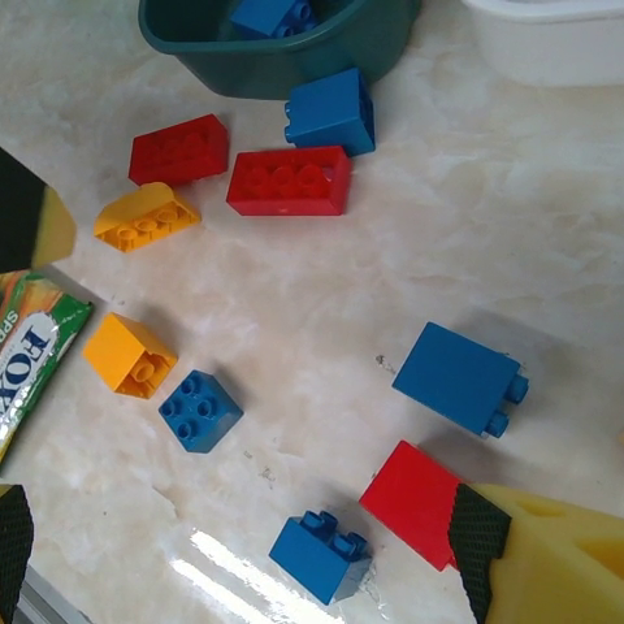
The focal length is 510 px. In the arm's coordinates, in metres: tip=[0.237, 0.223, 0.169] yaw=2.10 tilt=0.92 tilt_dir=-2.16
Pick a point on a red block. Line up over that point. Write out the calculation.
Red block: pixel (414, 501)
Where the gripper would land: (402, 504)
Gap right in the image: about 0.005 m
Gap up in the image: about 0.001 m
Image right, in the arm's axes = (cos(yaw), sin(yaw)) = (cos(2.10), sin(2.10)) = (-0.505, 0.863)
Image up, in the arm's axes = (-sin(yaw), cos(yaw)) = (-0.863, -0.505)
Move = gap right * image right + gap up * image up = 0.005 * (-0.505, 0.863) + 0.001 * (-0.863, -0.505) = (-0.003, 0.004) m
Goal = tip + move = (0.237, 0.223) + (-0.003, 0.004) = (0.234, 0.227) m
Distance to move = sqrt((-0.003)^2 + 0.004^2) = 0.005 m
Lined up before the move (within 0.02 m)? 0.005 < 0.02, so yes
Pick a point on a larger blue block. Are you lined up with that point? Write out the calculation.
Larger blue block: pixel (462, 376)
Where the gripper would land: (402, 504)
Gap right in the image: about 0.029 m
Gap up in the image: about 0.047 m
Image right, in the arm's axes = (cos(yaw), sin(yaw)) = (cos(2.10), sin(2.10)) = (-0.505, 0.863)
Image up, in the arm's axes = (-sin(yaw), cos(yaw)) = (-0.863, -0.505)
Move = gap right * image right + gap up * image up = 0.029 * (-0.505, 0.863) + 0.047 * (-0.863, -0.505) = (-0.055, 0.001) m
Goal = tip + move = (0.237, 0.223) + (-0.055, 0.001) = (0.182, 0.224) m
Distance to move = sqrt((-0.055)^2 + 0.001^2) = 0.055 m
Lined up (within 0.02 m)? 0.055 >= 0.02, so no
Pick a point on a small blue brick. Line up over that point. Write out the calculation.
Small blue brick: pixel (317, 553)
Where the gripper would land: (402, 504)
Gap right in the image: about -0.035 m
Gap up in the image: about -0.019 m
Image right, in the arm's axes = (cos(yaw), sin(yaw)) = (cos(2.10), sin(2.10)) = (-0.505, 0.863)
Image up, in the arm's axes = (-sin(yaw), cos(yaw)) = (-0.863, -0.505)
Move = gap right * image right + gap up * image up = -0.035 * (-0.505, 0.863) + (-0.019) * (-0.863, -0.505) = (0.034, -0.021) m
Goal = tip + move = (0.237, 0.223) + (0.034, -0.021) = (0.271, 0.202) m
Distance to move = sqrt(0.034^2 + (-0.021)^2) = 0.040 m
Lined up before the move (within 0.02 m)? 0.040 >= 0.02, so no
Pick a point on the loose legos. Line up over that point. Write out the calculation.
Loose legos: pixel (200, 408)
Where the gripper would land: (402, 504)
Gap right in the image: about -0.099 m
Gap up in the image: about 0.048 m
Image right, in the arm's axes = (cos(yaw), sin(yaw)) = (cos(2.10), sin(2.10)) = (-0.505, 0.863)
Image up, in the arm's axes = (-sin(yaw), cos(yaw)) = (-0.863, -0.505)
Move = gap right * image right + gap up * image up = -0.099 * (-0.505, 0.863) + 0.048 * (-0.863, -0.505) = (0.009, -0.110) m
Goal = tip + move = (0.237, 0.223) + (0.009, -0.110) = (0.246, 0.113) m
Distance to move = sqrt(0.009^2 + (-0.110)^2) = 0.110 m
Lined up before the move (within 0.02 m)? 0.110 >= 0.02, so no
